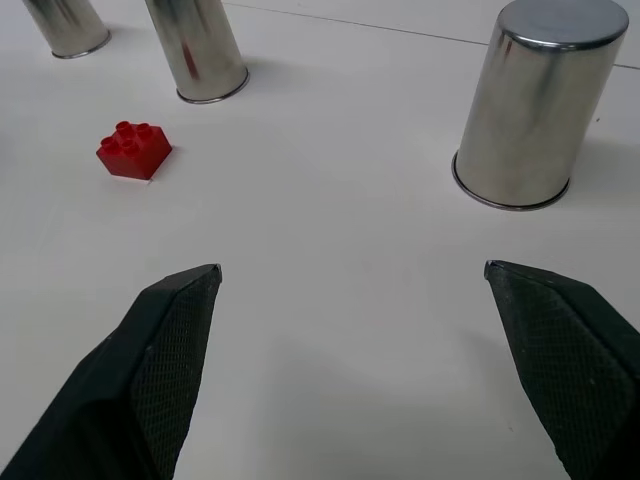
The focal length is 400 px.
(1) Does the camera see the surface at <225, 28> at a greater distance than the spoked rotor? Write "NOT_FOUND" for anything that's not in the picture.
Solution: NOT_FOUND
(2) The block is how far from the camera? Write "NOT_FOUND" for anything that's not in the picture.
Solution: 229 millimeters.
